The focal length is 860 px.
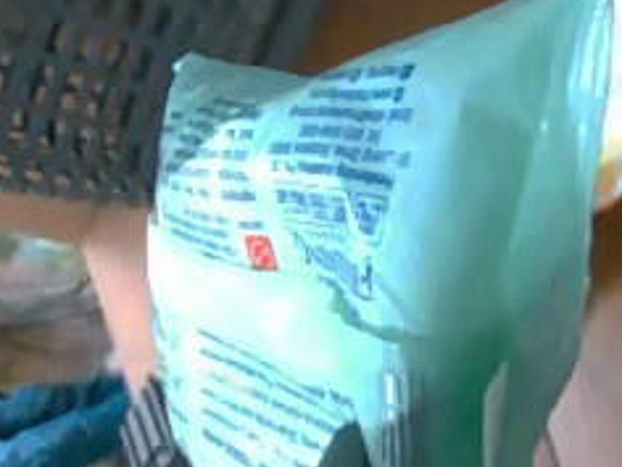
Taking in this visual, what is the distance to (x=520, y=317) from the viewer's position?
3.29 inches

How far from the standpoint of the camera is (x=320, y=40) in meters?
0.701

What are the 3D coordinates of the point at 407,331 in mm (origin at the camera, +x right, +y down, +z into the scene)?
(10, 9, 84)

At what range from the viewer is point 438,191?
0.084 meters

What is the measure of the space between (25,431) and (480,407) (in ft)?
5.835

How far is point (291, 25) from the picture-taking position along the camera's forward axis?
28.40 inches

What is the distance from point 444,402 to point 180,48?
629mm

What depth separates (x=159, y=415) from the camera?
73.0 centimetres

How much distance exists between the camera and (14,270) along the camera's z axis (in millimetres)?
2628

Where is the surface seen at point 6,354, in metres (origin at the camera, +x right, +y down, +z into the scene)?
(-0.823, 0.325, 2.502)

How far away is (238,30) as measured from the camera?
0.697 meters

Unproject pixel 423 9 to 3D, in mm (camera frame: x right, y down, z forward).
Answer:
(79, -158, 587)

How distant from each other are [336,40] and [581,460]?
1.306 feet

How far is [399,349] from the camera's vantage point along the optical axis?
0.275 feet

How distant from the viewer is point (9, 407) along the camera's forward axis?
1.809m
